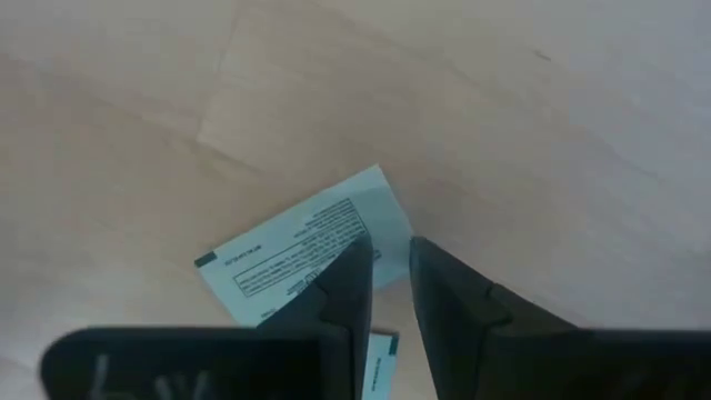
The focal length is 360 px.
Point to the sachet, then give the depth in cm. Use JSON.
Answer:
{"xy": [303, 257], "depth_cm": 9.9}

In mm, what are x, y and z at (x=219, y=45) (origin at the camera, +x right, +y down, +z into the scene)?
(-32, -37, 86)

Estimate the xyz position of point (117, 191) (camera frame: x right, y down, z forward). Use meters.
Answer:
(-0.063, -0.001, 0.095)

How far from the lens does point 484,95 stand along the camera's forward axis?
3.46 inches

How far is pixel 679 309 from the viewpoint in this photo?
0.331 feet

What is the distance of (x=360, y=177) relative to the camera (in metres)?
0.093

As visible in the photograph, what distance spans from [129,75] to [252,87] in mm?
31

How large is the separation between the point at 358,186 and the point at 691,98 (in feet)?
0.279

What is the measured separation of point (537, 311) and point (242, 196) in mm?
73

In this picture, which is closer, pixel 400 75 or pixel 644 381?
pixel 644 381

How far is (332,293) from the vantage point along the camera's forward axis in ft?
0.230

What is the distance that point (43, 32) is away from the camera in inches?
3.39

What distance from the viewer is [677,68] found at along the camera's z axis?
8.6 cm

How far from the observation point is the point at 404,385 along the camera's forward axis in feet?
0.355

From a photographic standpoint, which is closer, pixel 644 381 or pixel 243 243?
pixel 644 381

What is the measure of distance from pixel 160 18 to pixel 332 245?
0.231 feet

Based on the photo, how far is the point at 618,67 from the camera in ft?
0.281
